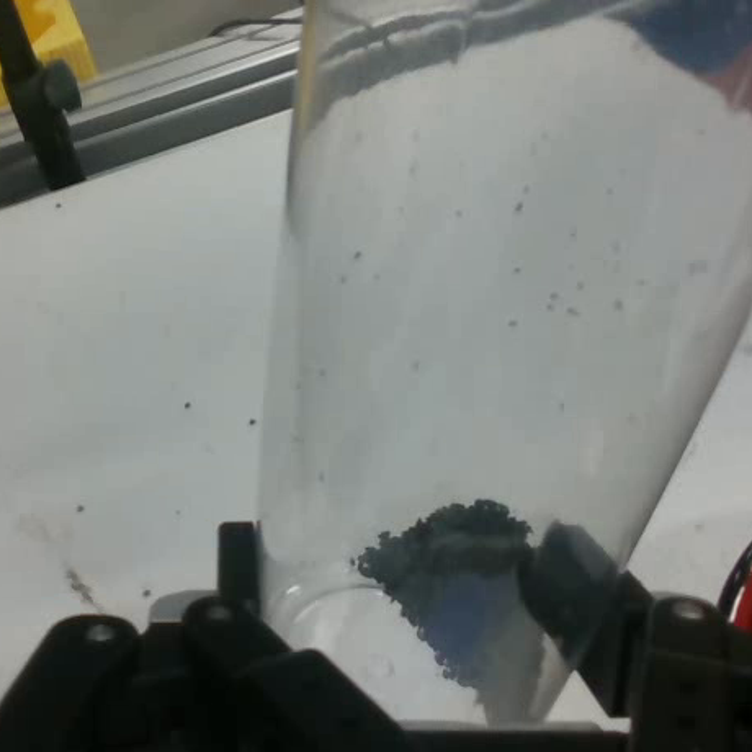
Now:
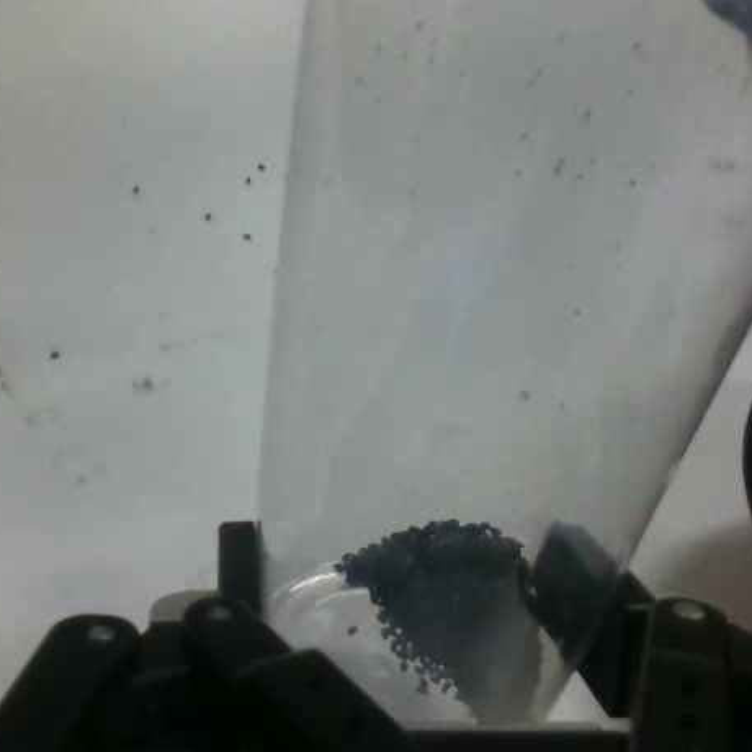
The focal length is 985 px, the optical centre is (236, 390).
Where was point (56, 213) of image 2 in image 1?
[125, 444]
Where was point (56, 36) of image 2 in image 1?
[94, 251]
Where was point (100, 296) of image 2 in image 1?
[175, 524]
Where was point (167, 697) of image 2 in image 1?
moved
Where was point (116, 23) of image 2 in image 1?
[142, 224]
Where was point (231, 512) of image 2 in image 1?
hidden
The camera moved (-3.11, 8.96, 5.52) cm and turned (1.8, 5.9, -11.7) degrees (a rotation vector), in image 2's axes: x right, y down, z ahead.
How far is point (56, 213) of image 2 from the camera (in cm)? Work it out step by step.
In image 1: (125, 444)
Lens distortion: small
Without the rotation = (125, 444) rotated by (-1.8, -5.9, 11.7) degrees = (9, 442)
Disparity in y = 442 - 213 = 229 px
Pixels from centre = 442 - 390 = 52 px
Depth = (focal length × move down - pixels from centre × move ahead) / disparity = (985 × 8.96 - 52 × 5.52) / 229 = (8825.6 - 287.04) / 229 = 8538.56 / 229 = 37.3 cm
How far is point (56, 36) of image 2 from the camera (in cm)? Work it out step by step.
In image 1: (94, 251)
Lens distortion: small
Without the rotation = (94, 251) rotated by (-1.8, -5.9, 11.7) degrees = (19, 243)
Disparity in y = 243 - 36 = 207 px
Pixels from centre = 243 - 390 = -147 px
Depth = (focal length × move down - pixels from centre × move ahead) / disparity = (985 × 8.96 - (-147) × 5.52) / 207 = (8825.6 - (-811.44)) / 207 = 9637.04 / 207 = 46.6 cm
